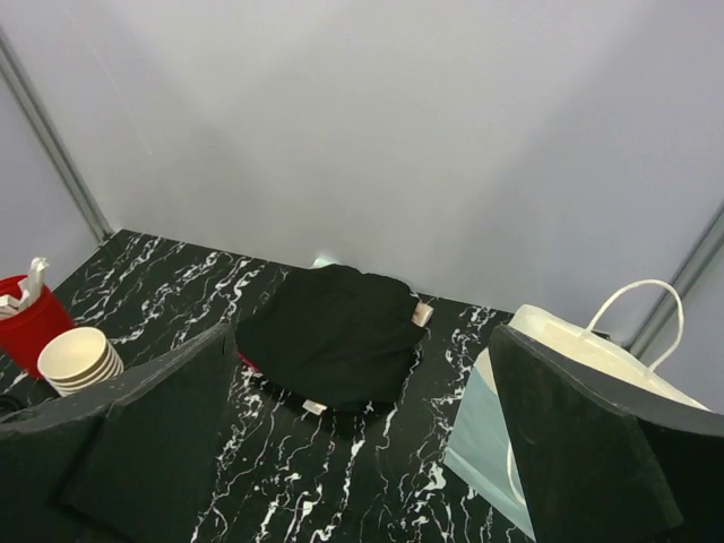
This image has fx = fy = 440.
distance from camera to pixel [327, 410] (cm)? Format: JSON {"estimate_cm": 72.2}
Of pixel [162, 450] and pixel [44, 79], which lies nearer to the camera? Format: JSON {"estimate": "pixel [162, 450]"}
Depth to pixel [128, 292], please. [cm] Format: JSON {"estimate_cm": 91.7}
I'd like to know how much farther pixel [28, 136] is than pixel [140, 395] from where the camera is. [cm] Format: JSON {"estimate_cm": 78.1}
